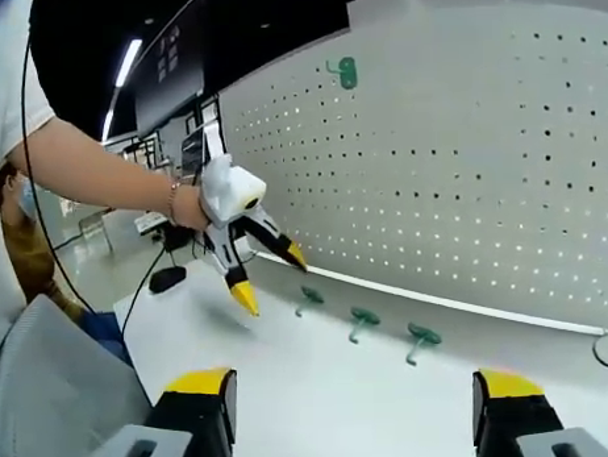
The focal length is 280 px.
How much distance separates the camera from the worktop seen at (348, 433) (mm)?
196
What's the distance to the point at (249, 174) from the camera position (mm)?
353
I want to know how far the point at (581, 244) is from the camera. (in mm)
181
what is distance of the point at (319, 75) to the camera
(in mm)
352
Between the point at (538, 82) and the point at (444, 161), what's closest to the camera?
point at (538, 82)
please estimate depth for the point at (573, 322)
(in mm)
200
